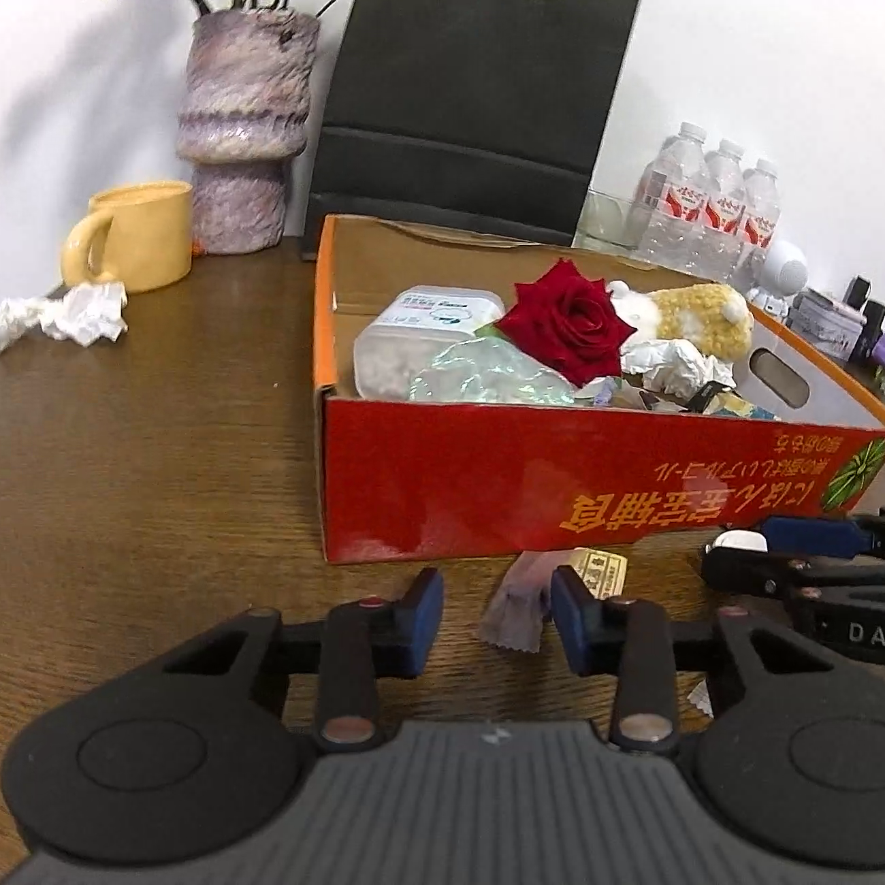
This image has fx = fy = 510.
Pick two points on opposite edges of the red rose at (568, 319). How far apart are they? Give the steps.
Real size ≈ 5.5 cm
Endpoints: (516, 285), (619, 352)
Size in the image = sqrt((619 - 516)^2 + (352 - 285)^2) = 123 px
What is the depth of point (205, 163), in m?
0.34
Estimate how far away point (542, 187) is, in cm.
42.6
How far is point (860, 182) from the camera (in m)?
0.57
